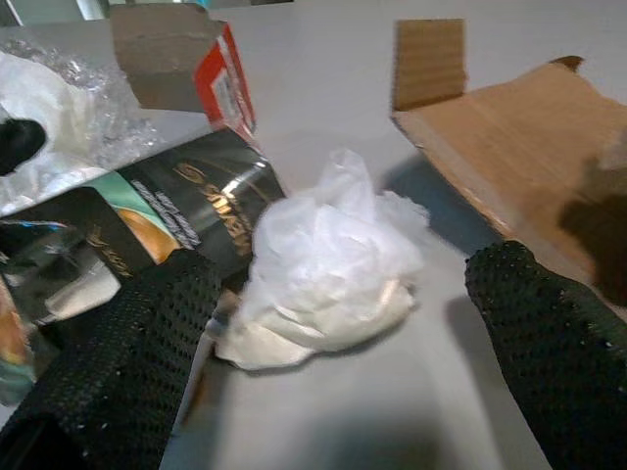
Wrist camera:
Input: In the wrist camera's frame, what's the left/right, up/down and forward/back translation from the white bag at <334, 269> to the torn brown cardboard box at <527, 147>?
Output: Right: 79 millimetres / up: 44 millimetres / forward: 52 millimetres
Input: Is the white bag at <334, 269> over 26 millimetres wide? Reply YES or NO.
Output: YES
